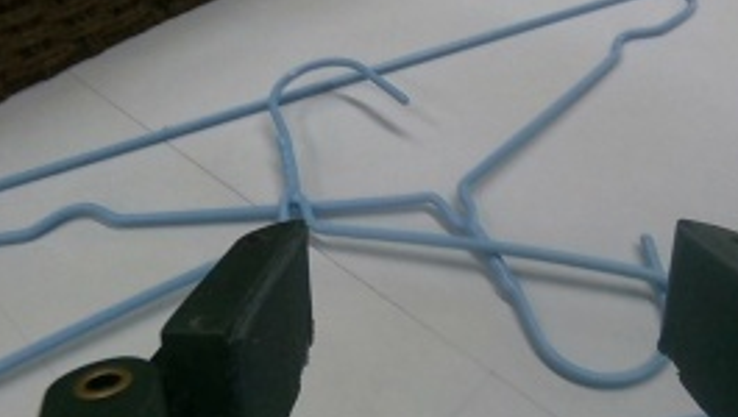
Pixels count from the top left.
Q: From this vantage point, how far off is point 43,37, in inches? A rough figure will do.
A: 13
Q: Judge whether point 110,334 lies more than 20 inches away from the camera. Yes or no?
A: No.
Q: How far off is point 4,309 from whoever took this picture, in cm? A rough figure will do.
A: 23
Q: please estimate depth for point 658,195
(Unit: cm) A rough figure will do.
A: 23
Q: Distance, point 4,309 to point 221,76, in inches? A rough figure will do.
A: 6
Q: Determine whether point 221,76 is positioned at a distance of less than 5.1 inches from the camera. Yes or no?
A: No.
